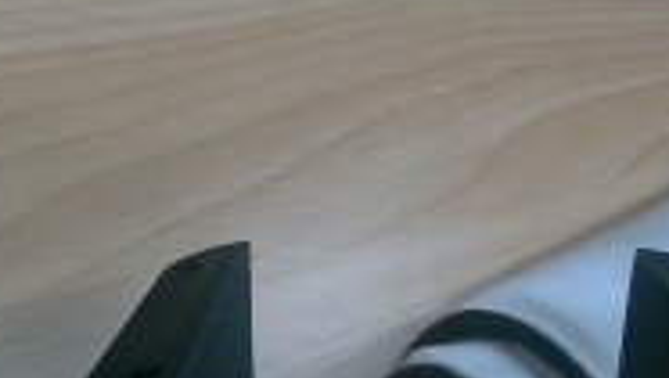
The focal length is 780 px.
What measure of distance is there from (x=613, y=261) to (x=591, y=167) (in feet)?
0.11

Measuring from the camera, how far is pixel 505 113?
0.19 meters

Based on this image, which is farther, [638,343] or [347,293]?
[347,293]

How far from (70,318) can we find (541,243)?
3.81 inches

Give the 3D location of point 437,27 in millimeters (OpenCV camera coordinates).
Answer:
(26, -40, 199)

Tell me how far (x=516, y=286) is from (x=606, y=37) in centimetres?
10.4

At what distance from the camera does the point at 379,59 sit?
0.18m

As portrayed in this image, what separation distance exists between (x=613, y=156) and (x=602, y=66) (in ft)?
0.11

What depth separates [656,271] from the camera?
0.09 m

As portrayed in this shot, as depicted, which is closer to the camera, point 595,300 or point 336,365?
point 336,365

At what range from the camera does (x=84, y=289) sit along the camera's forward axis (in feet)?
0.41

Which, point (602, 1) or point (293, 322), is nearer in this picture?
point (293, 322)

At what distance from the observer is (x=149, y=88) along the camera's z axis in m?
0.15

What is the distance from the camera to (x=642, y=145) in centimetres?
20.1

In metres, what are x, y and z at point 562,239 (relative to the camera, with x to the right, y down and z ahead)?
(0.050, 0.011, 0.169)

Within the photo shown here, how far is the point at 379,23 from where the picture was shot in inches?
7.57

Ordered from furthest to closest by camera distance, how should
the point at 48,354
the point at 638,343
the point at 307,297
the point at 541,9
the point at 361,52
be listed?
the point at 541,9, the point at 361,52, the point at 307,297, the point at 48,354, the point at 638,343

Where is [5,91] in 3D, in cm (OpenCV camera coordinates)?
(-5.8, -1.7, 14.2)

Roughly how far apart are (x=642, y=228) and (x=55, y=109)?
12.6 cm

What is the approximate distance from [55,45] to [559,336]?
0.11 meters

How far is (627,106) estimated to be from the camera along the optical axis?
20.9 centimetres

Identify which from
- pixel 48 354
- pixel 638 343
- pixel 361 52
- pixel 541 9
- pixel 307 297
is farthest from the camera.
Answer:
pixel 541 9

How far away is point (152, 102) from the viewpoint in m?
0.15
